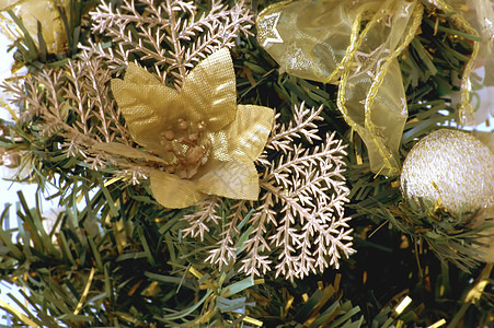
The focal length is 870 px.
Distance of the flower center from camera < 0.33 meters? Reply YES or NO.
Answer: NO.
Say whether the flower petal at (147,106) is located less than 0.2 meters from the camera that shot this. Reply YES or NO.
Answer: NO.
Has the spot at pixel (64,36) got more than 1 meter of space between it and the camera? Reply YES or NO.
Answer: NO.
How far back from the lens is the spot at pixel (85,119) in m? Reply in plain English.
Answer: 0.506 meters or so.
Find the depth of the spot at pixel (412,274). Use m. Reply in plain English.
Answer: It's 0.591 meters away.
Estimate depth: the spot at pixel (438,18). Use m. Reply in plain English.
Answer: I'd estimate 0.541 meters.
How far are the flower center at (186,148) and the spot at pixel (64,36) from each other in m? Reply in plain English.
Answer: Looks like 0.118 meters.
